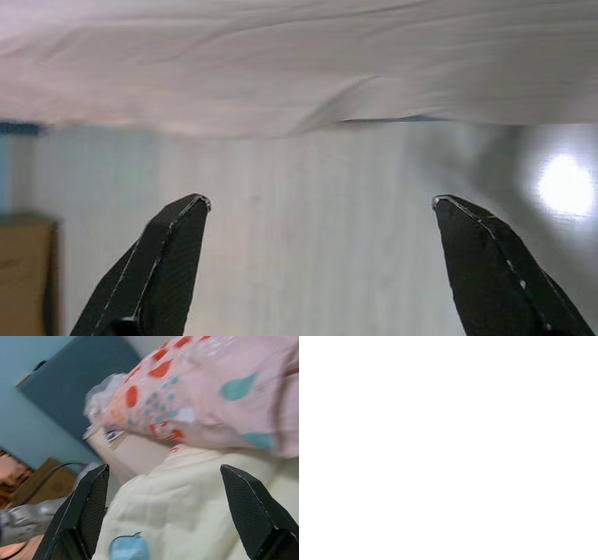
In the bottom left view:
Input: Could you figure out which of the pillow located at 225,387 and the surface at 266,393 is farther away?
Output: The pillow located at 225,387 is further away.
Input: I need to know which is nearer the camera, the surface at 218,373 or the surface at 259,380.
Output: The surface at 259,380, I think.
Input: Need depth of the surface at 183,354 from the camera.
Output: Approximately 37.7 centimetres.
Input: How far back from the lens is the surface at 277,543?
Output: I'd say 6.7 centimetres.
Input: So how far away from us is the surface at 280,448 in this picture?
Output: It's 17.5 centimetres away.
